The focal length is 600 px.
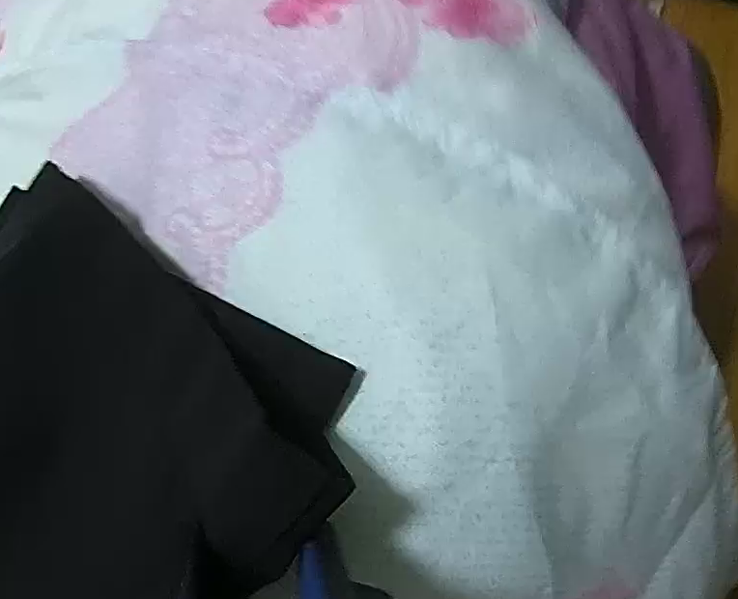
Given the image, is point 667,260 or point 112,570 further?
point 667,260

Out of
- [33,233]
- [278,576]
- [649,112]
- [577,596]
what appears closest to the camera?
[278,576]

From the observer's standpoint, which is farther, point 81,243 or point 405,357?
point 81,243

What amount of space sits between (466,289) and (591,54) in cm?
20.7

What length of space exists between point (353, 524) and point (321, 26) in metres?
0.162

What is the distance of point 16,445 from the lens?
157 mm

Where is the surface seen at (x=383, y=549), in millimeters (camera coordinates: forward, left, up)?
(131, -5, -58)

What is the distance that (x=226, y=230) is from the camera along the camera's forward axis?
17.4 cm

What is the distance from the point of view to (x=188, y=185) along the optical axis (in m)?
0.187

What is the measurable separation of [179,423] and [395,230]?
76 millimetres

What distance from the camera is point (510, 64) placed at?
0.612ft

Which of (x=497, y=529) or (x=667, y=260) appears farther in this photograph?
(x=667, y=260)

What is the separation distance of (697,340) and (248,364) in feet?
0.465

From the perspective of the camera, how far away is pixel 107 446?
0.492 feet

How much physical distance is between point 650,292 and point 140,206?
16.7 centimetres

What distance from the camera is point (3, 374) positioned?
0.554 feet

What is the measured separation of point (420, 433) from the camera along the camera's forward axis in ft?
0.458

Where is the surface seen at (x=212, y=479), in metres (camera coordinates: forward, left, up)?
(0.135, 0.037, -0.043)

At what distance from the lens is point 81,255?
0.183 metres

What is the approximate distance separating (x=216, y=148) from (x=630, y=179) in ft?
0.446

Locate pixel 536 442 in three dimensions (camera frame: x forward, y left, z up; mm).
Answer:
(141, -43, -34)

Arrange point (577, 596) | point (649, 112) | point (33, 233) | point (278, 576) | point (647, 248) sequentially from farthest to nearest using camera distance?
1. point (649, 112)
2. point (33, 233)
3. point (647, 248)
4. point (577, 596)
5. point (278, 576)

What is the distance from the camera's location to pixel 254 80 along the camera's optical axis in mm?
194
